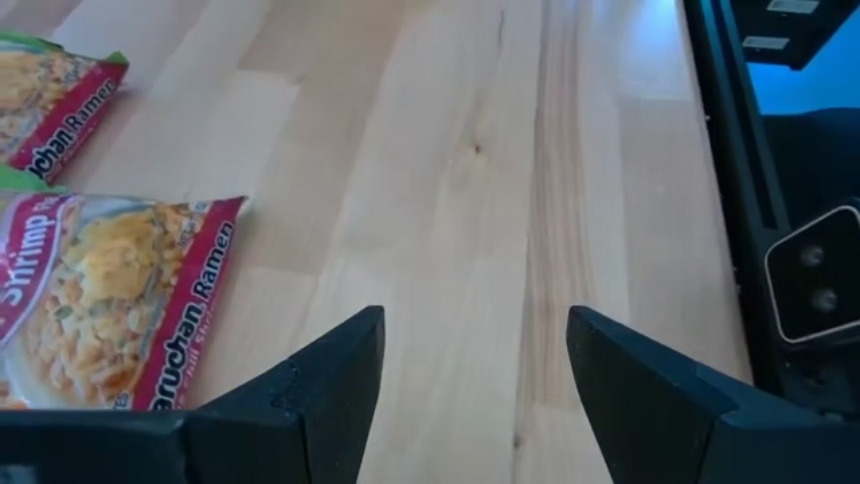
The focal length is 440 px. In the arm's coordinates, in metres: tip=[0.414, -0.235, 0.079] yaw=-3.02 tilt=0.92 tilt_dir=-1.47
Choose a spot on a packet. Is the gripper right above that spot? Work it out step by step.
Packet: pixel (58, 85)
Going straight down, the gripper lands at: (452, 404)
Gap right in the picture ≈ -0.209 m
Gap up in the picture ≈ 0.153 m
Picture right, in the arm's axes = (cos(yaw), sin(yaw)) = (cos(-3.02), sin(-3.02)) = (-0.993, -0.121)
Picture up, in the arm's axes = (-sin(yaw), cos(yaw)) = (0.121, -0.993)
Move = gap right * picture right + gap up * picture up = -0.209 * (-0.993, -0.121) + 0.153 * (0.121, -0.993) = (0.226, -0.127) m
Target = tip + move = (0.414, -0.235) + (0.226, -0.127) = (0.640, -0.362) m
Distance to move = sqrt(0.226^2 + (-0.127)^2) = 0.259 m
Lined up (within 0.02 m)? 0.259 >= 0.02, so no
